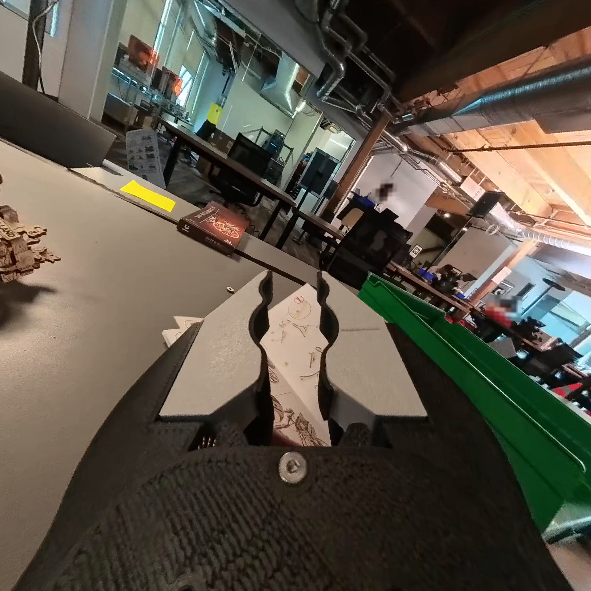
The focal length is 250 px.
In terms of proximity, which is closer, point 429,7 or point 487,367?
point 487,367

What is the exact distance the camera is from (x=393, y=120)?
14.140 feet

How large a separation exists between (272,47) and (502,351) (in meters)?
6.288

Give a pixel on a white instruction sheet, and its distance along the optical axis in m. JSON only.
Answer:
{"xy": [297, 345], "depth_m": 0.248}

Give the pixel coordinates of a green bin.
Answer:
(479, 367)

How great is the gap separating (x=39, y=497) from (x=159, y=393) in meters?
0.088

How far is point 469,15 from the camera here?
278.2cm

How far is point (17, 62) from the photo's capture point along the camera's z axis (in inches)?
118.60

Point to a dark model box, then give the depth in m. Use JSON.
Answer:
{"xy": [217, 228], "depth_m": 0.440}

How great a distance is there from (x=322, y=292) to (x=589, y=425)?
1.274 feet

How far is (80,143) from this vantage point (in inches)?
16.89

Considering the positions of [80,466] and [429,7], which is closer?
[80,466]

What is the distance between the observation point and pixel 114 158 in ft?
9.575

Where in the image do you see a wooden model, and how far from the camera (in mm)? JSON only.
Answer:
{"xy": [19, 243], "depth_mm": 151}

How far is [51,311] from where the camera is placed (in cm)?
16.7

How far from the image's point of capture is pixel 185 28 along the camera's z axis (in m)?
4.625

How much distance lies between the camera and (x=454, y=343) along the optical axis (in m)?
0.429

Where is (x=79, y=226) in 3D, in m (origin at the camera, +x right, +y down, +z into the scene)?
(-0.228, -0.073, 0.262)

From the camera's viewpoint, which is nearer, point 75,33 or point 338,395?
point 338,395

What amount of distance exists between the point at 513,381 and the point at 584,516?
0.178m

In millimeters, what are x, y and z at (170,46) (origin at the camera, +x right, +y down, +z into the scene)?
(-2320, -4636, 4619)

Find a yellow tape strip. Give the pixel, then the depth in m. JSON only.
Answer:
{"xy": [147, 195], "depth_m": 0.451}
